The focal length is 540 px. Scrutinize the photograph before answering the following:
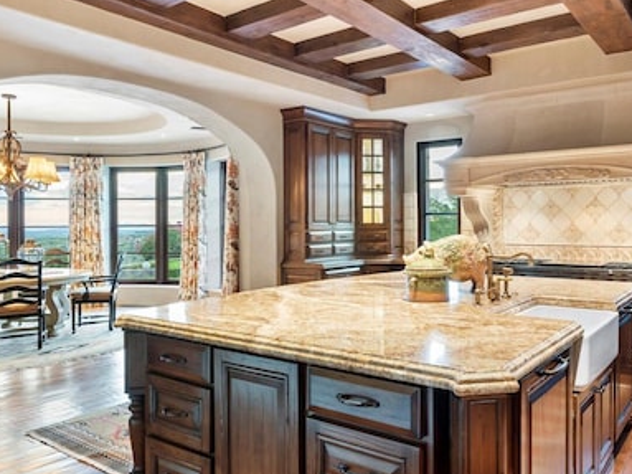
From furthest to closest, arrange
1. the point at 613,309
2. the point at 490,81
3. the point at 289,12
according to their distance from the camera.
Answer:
the point at 490,81 > the point at 289,12 > the point at 613,309

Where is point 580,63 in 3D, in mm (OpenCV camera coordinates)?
(2217, -1457, 4286)

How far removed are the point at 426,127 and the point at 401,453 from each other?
5.17 m

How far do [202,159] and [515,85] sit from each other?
198 inches

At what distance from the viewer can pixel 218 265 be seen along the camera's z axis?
8.12 meters

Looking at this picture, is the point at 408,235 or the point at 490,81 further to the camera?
the point at 408,235

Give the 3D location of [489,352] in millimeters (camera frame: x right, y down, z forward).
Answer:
(524, 349, 1583)

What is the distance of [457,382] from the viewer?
4.53ft

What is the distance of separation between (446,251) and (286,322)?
0.96 metres

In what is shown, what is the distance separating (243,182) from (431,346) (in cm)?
471

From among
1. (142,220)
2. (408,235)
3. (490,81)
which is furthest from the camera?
(142,220)

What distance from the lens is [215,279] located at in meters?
8.19

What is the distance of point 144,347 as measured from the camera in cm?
244

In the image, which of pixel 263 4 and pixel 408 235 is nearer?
pixel 263 4

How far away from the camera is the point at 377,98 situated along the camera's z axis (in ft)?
19.1

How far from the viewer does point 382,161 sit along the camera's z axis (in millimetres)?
6393

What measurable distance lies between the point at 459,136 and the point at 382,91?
3.45ft

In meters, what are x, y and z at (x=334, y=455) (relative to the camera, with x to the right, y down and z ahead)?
(0.06, 0.69, 1.74)

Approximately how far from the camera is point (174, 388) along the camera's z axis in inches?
90.5

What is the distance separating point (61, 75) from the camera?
4.08 m

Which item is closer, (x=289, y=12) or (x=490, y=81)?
(x=289, y=12)

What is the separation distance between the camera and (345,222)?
20.4 feet

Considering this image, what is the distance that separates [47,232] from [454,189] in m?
6.81
